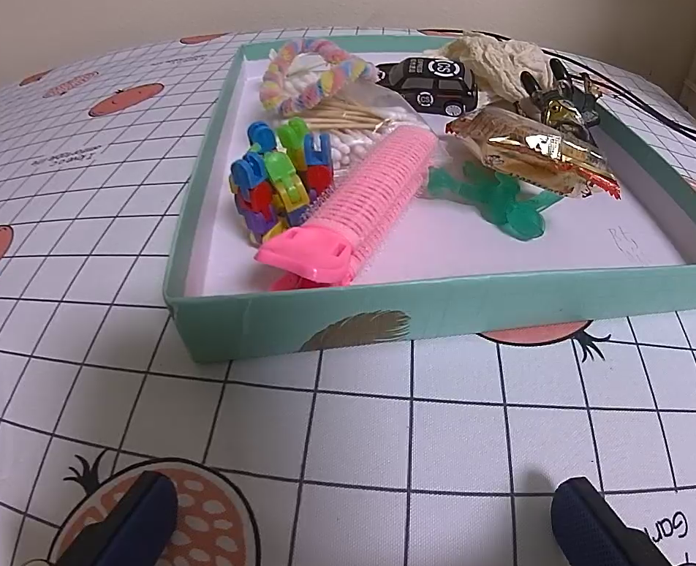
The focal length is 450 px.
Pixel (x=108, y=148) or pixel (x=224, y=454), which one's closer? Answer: pixel (x=224, y=454)
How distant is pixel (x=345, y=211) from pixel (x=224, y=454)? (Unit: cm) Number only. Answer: 8.5
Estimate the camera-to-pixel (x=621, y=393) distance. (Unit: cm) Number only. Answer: 12.9
